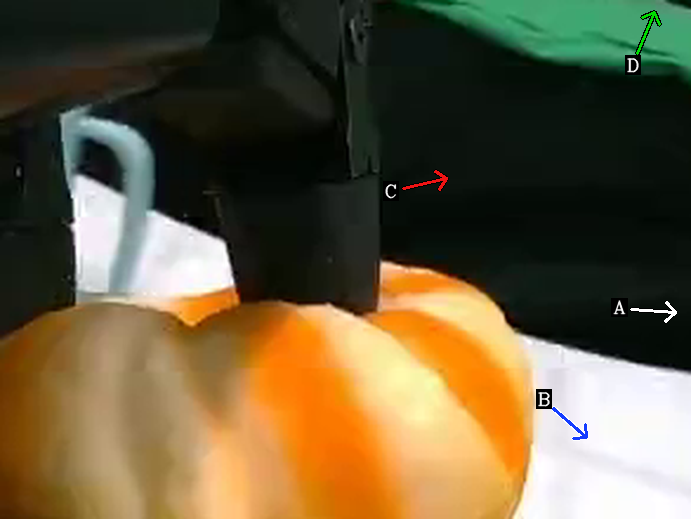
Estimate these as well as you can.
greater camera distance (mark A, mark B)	mark A
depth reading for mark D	0.71 m
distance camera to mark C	0.65 m
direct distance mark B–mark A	0.30 m
